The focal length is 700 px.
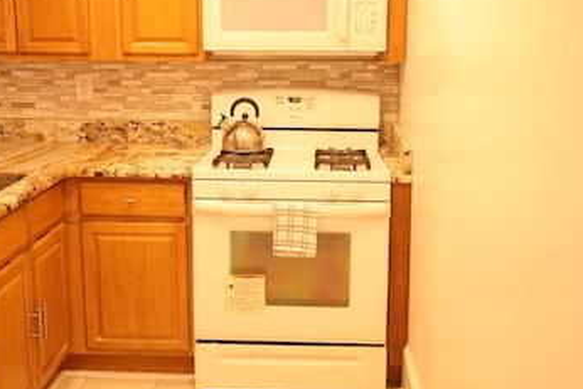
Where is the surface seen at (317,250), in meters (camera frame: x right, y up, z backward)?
(0.10, -0.22, -2.80)

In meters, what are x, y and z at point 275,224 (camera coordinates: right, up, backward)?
(-0.06, -0.11, -2.73)

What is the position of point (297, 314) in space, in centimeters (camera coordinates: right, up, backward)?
(2, -47, -284)

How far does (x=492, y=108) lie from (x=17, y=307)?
70.5 inches

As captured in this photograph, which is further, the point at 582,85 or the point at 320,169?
the point at 320,169

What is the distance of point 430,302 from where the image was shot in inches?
91.8

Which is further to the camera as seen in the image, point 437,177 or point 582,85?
point 437,177

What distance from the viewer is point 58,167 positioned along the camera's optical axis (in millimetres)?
2806

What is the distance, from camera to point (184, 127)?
3.38 metres

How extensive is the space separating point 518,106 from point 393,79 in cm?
201

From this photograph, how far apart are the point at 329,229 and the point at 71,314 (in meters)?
1.15

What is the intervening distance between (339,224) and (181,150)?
93 cm

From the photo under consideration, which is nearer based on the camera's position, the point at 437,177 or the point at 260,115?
the point at 437,177

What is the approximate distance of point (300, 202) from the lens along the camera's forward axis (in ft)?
8.93

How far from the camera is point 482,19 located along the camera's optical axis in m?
1.61

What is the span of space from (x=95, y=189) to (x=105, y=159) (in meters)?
0.20

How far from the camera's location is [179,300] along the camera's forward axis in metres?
2.95

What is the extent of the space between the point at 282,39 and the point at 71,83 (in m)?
1.12

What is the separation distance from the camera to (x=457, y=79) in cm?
189

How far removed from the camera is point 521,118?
4.28 ft

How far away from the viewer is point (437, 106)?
2200 millimetres

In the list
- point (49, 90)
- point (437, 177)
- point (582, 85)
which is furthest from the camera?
point (49, 90)

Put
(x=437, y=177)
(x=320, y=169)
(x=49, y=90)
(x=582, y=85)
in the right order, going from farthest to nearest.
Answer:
(x=49, y=90) > (x=320, y=169) > (x=437, y=177) > (x=582, y=85)
